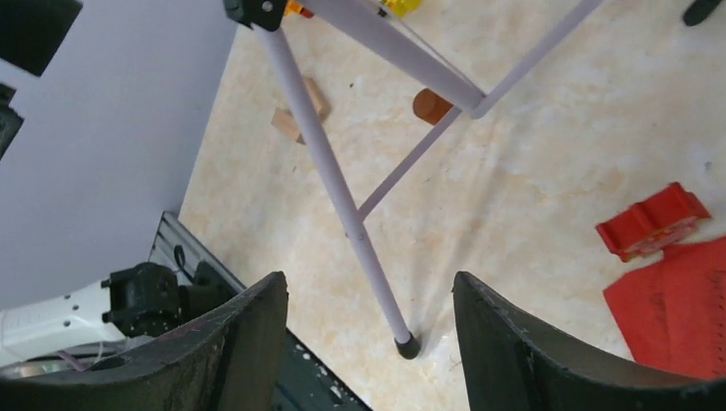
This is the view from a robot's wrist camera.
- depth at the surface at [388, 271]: 43.1 cm
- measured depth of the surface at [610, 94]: 31.3 cm
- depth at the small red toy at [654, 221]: 22.2 cm
